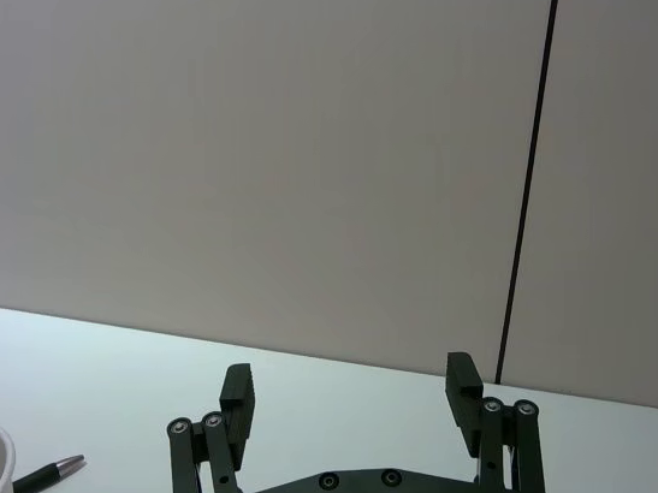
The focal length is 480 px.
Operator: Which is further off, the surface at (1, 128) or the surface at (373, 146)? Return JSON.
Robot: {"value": "surface at (1, 128)"}
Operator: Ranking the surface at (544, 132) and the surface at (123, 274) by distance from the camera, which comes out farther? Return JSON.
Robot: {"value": "surface at (123, 274)"}
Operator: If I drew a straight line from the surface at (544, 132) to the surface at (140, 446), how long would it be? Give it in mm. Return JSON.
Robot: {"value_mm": 362}
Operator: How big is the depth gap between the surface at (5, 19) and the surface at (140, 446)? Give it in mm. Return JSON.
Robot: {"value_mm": 58}
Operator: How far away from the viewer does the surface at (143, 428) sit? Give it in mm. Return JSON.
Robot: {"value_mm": 361}
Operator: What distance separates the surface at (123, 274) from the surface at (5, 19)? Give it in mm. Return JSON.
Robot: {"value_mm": 244}
